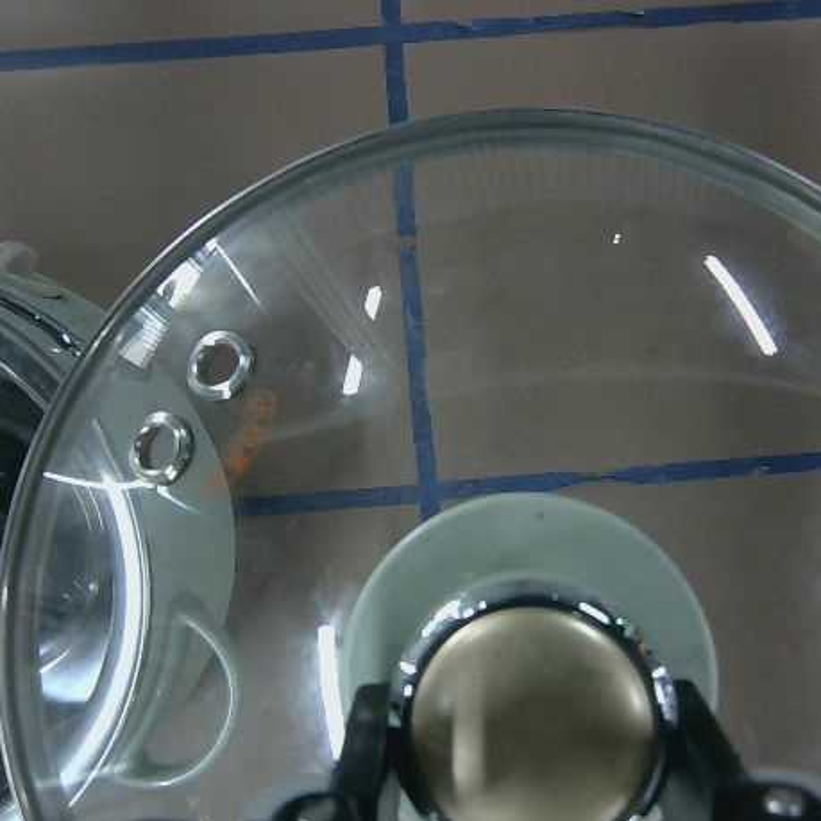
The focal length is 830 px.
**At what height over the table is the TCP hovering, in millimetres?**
I'd estimate 273mm.

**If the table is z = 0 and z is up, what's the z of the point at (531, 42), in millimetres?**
Its height is 0mm.

